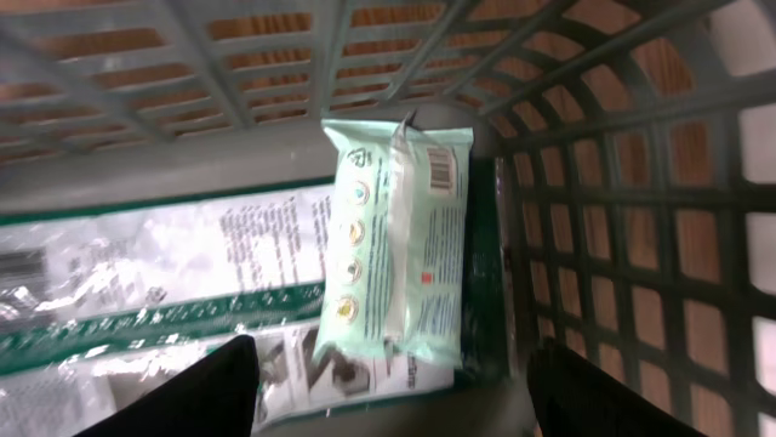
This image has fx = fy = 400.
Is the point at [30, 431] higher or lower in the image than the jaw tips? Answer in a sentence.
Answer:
In the image, the point at [30, 431] appears lower than the jaw tips.
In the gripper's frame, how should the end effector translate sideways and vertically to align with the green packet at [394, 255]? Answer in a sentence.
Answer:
The alignment correction needed for the green packet at [394, 255] in the end effector's frame is 0.002 metres right and 0.033 metres down.
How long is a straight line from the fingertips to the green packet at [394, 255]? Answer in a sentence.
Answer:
The green packet at [394, 255] lies roughly 0.107 metres from the fingertips.
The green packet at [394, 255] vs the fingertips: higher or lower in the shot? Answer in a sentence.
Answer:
In the shot, the green packet at [394, 255] appears higher than the fingertips.
